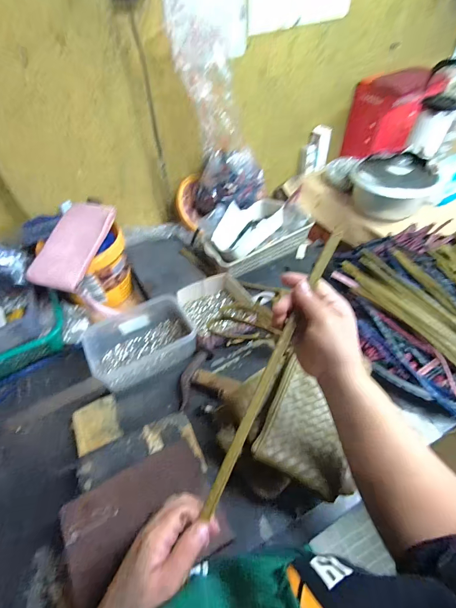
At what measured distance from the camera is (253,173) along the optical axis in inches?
31.35

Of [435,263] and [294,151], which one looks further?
[294,151]

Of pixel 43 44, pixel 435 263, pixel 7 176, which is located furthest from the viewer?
pixel 435 263

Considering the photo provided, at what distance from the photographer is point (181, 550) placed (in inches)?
9.18

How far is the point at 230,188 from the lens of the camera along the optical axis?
77.0 centimetres

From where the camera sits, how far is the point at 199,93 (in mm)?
648

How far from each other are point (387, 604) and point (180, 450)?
0.928 ft

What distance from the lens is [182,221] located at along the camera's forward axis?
0.814 meters

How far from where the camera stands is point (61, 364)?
581 millimetres

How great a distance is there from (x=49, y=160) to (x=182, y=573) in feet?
2.417

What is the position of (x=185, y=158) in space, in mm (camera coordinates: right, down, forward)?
(-118, -391, 805)

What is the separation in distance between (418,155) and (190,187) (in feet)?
1.876

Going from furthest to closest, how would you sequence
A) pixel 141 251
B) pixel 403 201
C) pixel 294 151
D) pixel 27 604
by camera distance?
1. pixel 294 151
2. pixel 403 201
3. pixel 141 251
4. pixel 27 604

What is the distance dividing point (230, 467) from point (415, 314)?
1.586 ft

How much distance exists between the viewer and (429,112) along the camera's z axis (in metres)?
0.860

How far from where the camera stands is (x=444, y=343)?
52.8 centimetres

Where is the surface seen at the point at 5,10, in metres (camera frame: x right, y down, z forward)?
(-0.351, -0.460, 0.470)

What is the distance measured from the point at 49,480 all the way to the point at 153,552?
12.10 inches

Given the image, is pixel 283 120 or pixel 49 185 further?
pixel 283 120

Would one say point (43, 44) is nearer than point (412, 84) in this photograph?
Yes

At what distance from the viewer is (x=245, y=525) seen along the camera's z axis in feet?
1.236

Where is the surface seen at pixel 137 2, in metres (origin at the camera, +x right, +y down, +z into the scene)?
(-0.169, -0.555, 0.562)

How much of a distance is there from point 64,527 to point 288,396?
1.056ft
